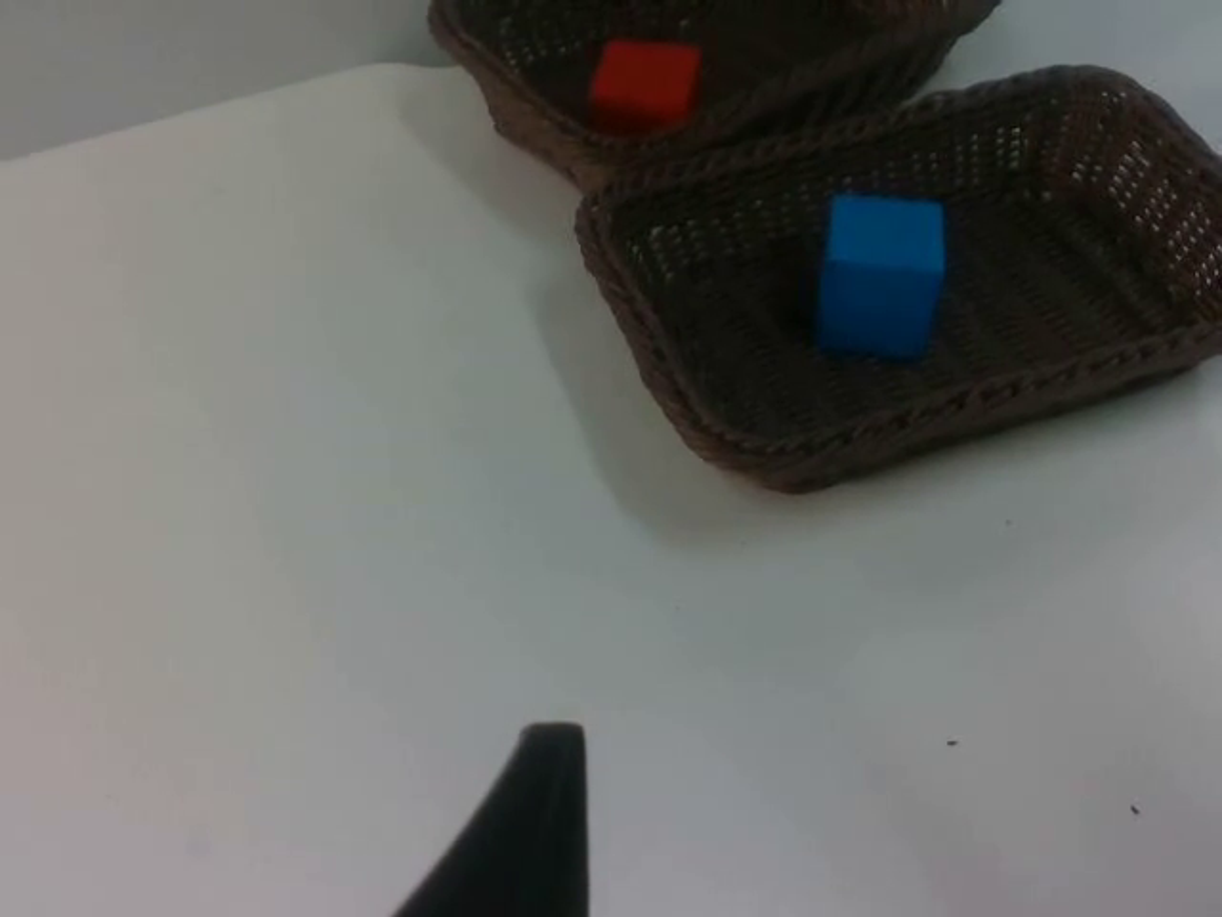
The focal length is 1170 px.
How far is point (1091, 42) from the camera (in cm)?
72.6
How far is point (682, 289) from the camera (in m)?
0.569
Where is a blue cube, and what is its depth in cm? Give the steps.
Pixel: (884, 262)
Edge pixels: (874, 354), (891, 199)
Size in the image = sqrt((891 - 874)**2 + (354 - 199)**2) = 156 px
Actual size ~ 6.9 cm
Depth = focal length * actual size / size in the image = 1170 * 6.9 / 156 = 51.8 cm
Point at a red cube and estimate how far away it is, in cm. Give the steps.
Pixel: (642, 94)
Edge pixels: (593, 86), (696, 91)
Size in the image = sqrt((696 - 593)**2 + (91 - 86)**2) = 103 px
Actual size ~ 5.2 cm
Depth = focal length * actual size / size in the image = 1170 * 5.2 / 103 = 59.1 cm
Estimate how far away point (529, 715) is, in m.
0.444
